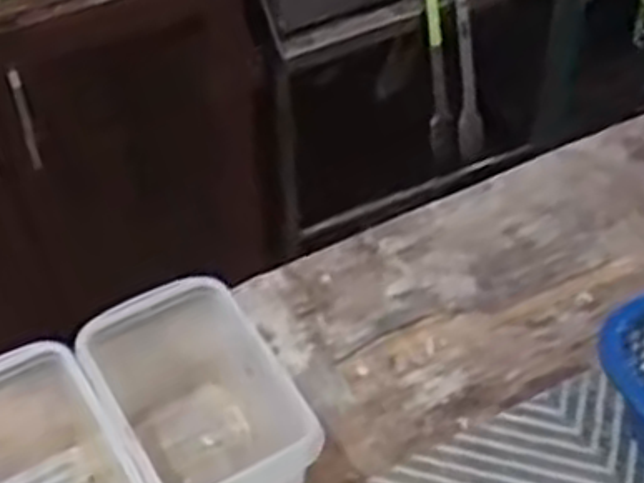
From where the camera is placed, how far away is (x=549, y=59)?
174.6cm

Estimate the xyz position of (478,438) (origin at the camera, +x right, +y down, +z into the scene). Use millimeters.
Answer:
(103, 132, 741)

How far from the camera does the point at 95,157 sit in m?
1.410

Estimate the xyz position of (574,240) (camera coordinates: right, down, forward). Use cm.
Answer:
(19.1, 0.0, 85.3)

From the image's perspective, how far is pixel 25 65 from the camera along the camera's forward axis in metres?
1.277

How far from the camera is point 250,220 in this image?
1.608m

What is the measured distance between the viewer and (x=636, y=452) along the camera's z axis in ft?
2.362

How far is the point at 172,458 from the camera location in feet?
2.419

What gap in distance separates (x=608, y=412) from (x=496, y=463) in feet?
0.271

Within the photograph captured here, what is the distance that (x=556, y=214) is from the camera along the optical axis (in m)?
0.867

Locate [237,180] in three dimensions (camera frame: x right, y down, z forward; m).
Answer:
(-0.122, -0.085, 1.544)

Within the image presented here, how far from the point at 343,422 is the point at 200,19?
0.730 meters

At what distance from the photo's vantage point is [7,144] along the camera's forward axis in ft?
4.378

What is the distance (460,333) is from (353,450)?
0.119m

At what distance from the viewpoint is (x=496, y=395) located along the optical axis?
2.517ft

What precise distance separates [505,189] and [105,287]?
31.34 inches
